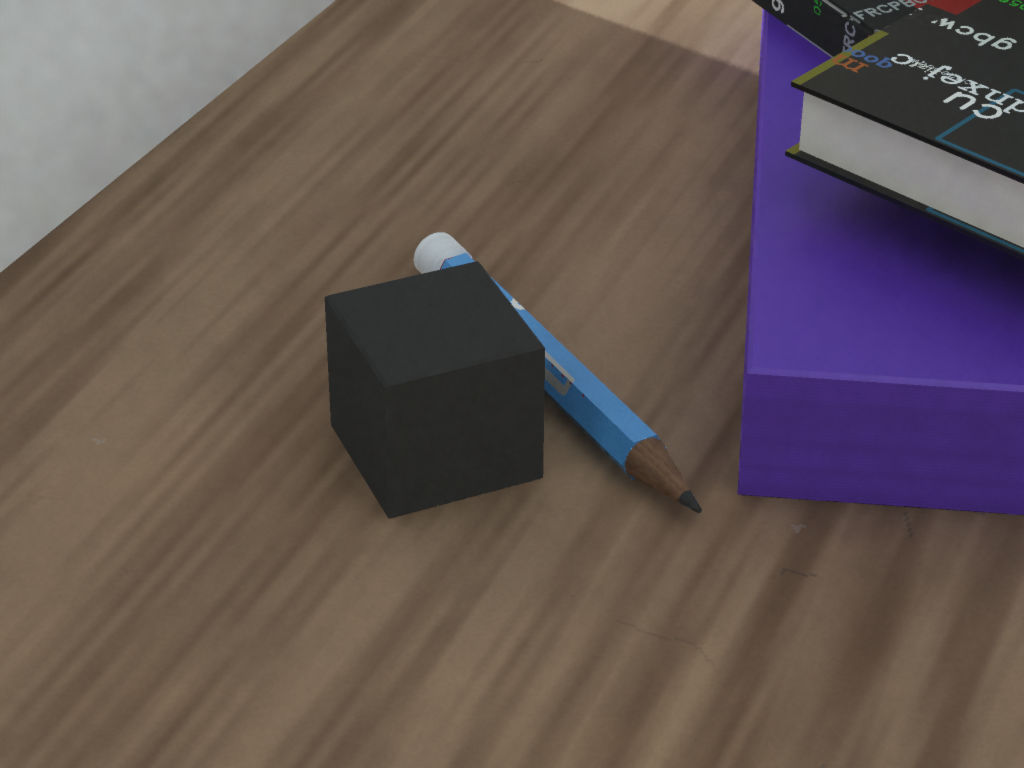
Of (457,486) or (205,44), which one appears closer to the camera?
(457,486)

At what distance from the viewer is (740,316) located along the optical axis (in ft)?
1.467

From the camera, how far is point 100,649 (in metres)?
0.371

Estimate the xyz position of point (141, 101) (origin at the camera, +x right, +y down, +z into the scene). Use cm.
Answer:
(-7.6, -5.8, 48.8)

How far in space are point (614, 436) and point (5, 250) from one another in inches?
5.17

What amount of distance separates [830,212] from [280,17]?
15.9cm

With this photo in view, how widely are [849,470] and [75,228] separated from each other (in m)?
0.167

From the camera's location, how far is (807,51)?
1.562 feet

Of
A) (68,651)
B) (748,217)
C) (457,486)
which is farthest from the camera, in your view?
(748,217)

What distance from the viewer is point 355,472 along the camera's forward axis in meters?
0.408

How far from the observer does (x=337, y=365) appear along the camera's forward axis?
404mm

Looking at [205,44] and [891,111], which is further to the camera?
[205,44]

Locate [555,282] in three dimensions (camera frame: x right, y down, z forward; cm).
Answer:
(0.8, -2.0, 45.6)

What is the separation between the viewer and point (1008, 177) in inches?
15.28

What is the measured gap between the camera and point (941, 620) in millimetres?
378

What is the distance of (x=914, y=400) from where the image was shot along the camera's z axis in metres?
0.387

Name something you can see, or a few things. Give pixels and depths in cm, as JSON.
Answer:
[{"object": "pencil", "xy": [582, 393], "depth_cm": 41.2}]

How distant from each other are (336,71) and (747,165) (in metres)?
0.096
